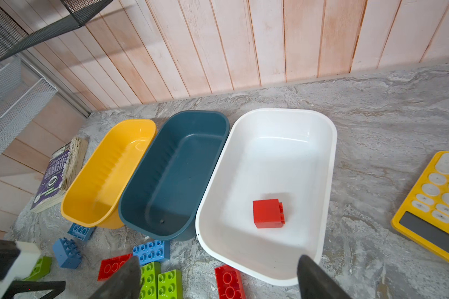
Query: Gripper pointing at the smaller red lego at pixel (268, 210) with under 5 centimeters of offset from its axis?
A: Yes
B: No
Result: B
Query: If the end effector travels 10 centimeters straight along where it's pointed, does it stop short of the white tub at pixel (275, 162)?
A: Yes
B: No
Result: A
Query: What is the projected distance from the fingertips to the smaller red lego at pixel (268, 210) along the approach direction?
A: 23 centimeters
B: 55 centimeters
C: 15 centimeters
D: 36 centimeters
Result: C
Query: Where does the white tub sit, left or right, with respect to the gripper?
A: right
B: left
Result: A
Query: Determine the left-right offset of the blue brick at pixel (67, 253) from the fingertips.
A: 29 centimeters to the left
B: 29 centimeters to the right
Result: A
